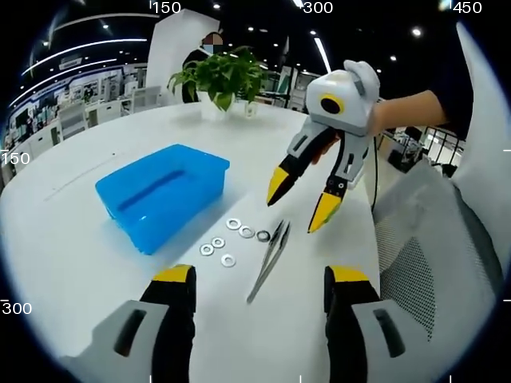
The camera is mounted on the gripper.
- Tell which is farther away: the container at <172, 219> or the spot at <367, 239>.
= spot at <367, 239>
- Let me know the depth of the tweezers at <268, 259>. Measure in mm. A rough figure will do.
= 176
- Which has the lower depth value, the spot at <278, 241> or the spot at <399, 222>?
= spot at <278, 241>
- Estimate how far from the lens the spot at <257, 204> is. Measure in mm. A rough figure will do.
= 254
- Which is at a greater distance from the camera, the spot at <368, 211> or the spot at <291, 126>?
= spot at <291, 126>
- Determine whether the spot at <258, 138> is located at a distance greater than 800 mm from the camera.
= no
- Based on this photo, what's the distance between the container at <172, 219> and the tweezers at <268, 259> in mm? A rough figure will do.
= 114
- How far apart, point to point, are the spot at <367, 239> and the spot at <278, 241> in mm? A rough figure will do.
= 152
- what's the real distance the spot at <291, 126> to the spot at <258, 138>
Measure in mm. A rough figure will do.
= 354
